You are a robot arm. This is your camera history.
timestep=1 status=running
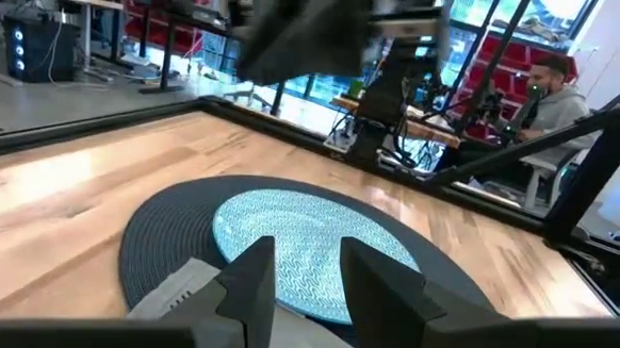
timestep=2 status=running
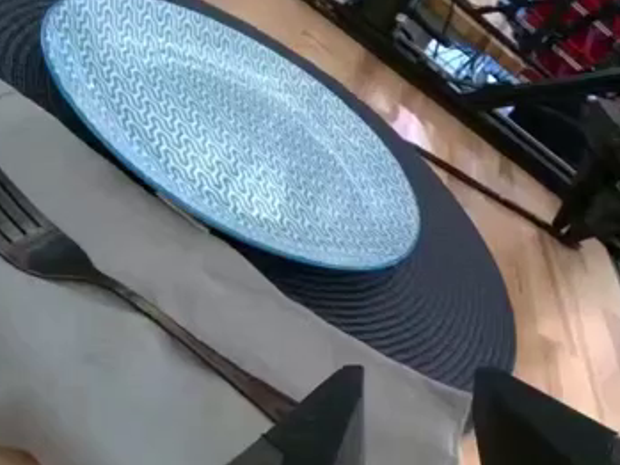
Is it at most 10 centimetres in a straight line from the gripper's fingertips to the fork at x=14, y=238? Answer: no
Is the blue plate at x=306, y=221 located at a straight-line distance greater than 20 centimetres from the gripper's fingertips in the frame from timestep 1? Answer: yes
